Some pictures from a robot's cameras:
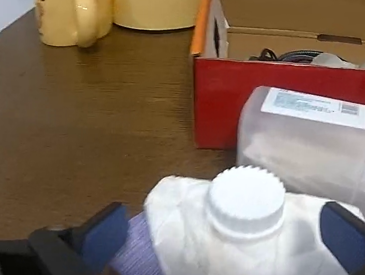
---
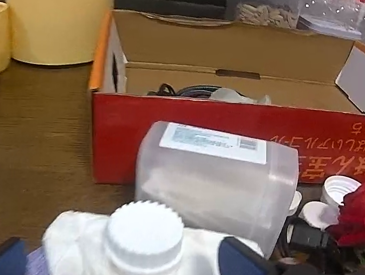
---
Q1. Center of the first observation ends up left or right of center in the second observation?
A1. Left.

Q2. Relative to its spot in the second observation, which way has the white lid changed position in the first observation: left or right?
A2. Right.

